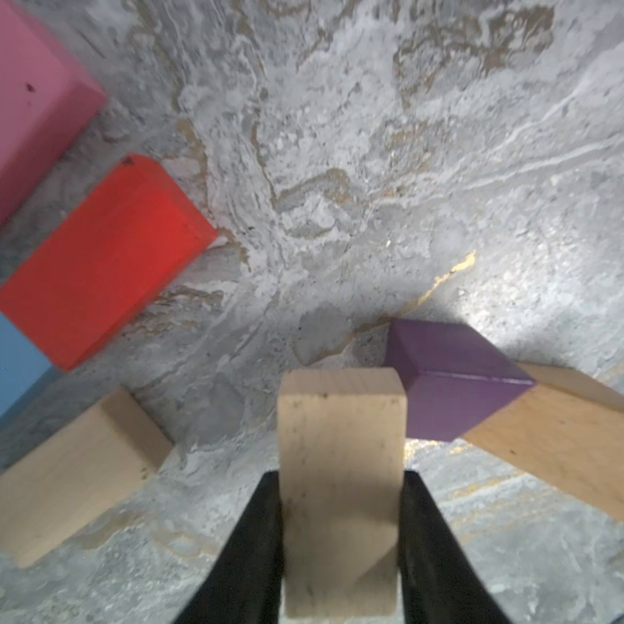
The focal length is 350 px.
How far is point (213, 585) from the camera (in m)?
0.060
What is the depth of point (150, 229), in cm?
9.8
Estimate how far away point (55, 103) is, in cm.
9.2
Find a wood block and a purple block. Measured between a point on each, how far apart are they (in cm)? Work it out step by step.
Wood block: pixel (342, 408), depth ≈ 7.9 cm
Purple block: pixel (460, 380), depth ≈ 8.2 cm
Gap across the image ≈ 2.8 cm
Depth gap = 8.2 - 7.9 = 0.3 cm
Total distance = sqrt(gap across the image^2 + depth gap^2) = sqrt(2.8^2 + 0.3^2) = 2.8 cm
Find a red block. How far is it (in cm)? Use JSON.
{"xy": [134, 232], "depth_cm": 9.8}
